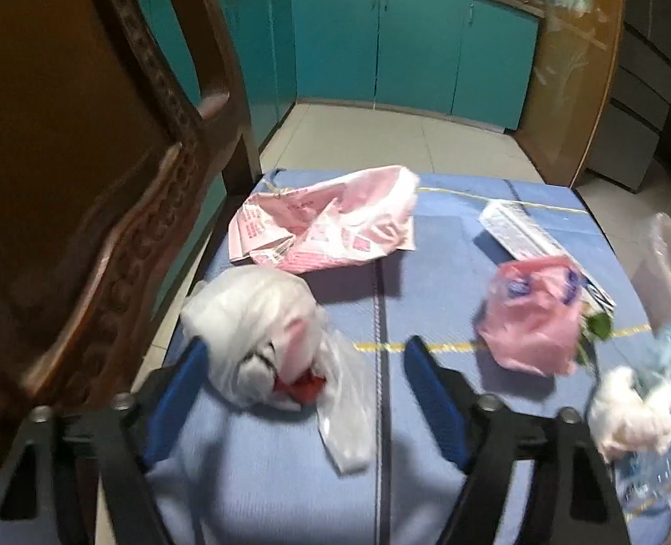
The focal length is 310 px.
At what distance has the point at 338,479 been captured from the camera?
0.152 m

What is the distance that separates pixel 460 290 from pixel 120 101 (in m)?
0.272

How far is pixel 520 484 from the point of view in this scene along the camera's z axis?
0.140 meters

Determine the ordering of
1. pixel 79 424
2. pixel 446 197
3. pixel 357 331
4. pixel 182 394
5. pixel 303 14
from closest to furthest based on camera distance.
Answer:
pixel 79 424, pixel 182 394, pixel 357 331, pixel 446 197, pixel 303 14

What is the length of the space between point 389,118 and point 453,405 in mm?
1650

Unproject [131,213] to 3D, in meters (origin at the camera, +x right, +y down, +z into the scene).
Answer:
(-0.093, -0.027, 0.118)

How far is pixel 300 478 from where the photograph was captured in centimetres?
15.1

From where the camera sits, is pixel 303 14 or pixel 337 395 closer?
pixel 337 395

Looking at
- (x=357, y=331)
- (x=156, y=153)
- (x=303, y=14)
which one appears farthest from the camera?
(x=303, y=14)

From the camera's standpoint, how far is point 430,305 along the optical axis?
23.6 cm

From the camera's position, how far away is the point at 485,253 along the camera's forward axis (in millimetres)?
271

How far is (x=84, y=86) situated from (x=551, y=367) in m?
0.284

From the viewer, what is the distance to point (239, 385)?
147 mm

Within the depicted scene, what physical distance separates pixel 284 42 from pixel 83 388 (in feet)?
4.805

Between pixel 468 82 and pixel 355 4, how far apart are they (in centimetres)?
67.5

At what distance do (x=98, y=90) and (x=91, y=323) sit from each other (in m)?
0.114

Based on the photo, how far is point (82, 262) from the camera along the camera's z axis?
0.092m

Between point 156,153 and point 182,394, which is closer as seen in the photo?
point 182,394

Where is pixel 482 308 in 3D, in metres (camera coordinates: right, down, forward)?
(0.121, 0.030, 0.233)

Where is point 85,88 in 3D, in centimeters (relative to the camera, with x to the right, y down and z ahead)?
(-11.7, -8.8, 9.2)

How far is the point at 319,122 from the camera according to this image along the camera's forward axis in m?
1.401

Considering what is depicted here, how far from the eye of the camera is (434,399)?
89 mm

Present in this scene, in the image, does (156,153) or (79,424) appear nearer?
(79,424)
